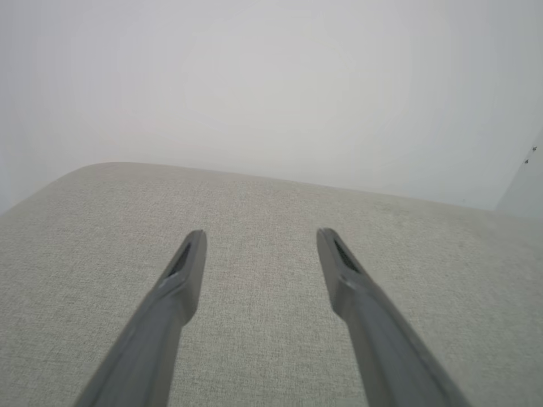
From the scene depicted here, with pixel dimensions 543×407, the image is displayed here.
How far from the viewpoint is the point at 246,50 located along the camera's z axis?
58.0cm

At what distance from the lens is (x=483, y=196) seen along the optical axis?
2.543ft

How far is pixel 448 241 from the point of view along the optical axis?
397mm

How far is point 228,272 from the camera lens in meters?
0.289

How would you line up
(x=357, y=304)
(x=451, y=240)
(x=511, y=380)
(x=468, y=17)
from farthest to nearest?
(x=468, y=17), (x=451, y=240), (x=511, y=380), (x=357, y=304)

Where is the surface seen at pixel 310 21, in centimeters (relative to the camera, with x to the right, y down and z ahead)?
(7.9, -36.9, 54.7)

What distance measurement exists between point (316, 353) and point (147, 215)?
0.260 m

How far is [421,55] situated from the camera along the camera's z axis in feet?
1.944

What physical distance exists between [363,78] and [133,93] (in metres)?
0.528

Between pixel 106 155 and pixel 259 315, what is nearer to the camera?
pixel 259 315

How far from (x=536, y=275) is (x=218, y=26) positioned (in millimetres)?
675

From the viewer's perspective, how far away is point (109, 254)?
29.0cm

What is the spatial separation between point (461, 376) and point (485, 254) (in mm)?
216

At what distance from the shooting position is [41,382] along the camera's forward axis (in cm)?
18.4

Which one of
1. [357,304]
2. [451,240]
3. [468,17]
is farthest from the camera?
[468,17]

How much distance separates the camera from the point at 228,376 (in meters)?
0.209

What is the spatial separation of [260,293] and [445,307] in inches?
7.45

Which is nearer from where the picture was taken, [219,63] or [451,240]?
[451,240]

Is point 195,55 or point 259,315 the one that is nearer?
point 259,315

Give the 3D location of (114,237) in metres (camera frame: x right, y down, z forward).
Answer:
(-0.181, 0.038, 0.316)

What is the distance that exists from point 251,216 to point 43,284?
23.6 centimetres

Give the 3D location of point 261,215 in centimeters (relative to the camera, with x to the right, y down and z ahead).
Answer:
(-1.5, 1.6, 39.0)

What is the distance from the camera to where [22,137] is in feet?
2.212
